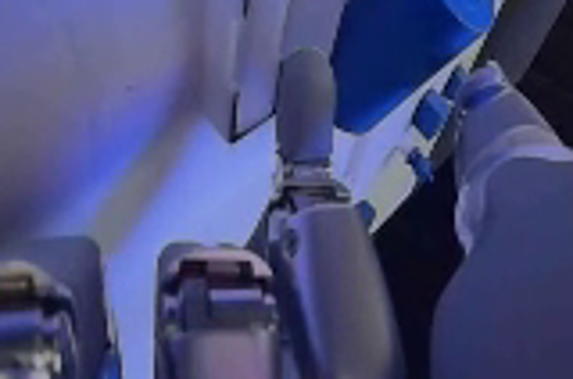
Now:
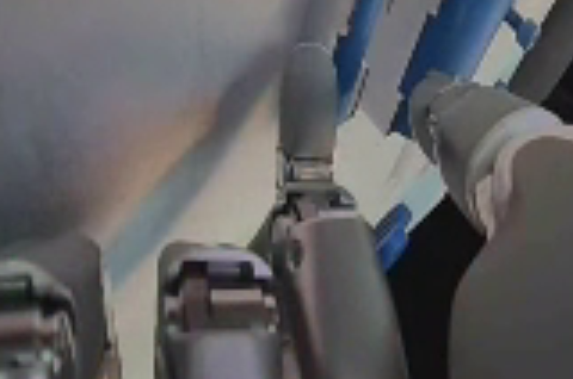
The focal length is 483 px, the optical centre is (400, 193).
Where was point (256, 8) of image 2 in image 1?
[139, 3]
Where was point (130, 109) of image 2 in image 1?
[6, 127]
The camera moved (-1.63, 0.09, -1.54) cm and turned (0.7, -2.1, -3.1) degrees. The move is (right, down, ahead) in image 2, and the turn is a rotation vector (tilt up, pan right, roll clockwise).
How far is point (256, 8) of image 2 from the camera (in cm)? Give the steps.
In image 1: (139, 3)
Lens distortion: too large to triangulate
Estimated depth ~ 11.0 cm
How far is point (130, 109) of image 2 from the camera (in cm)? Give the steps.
In image 1: (6, 127)
Lens distortion: too large to triangulate
Estimated depth ~ 9.7 cm
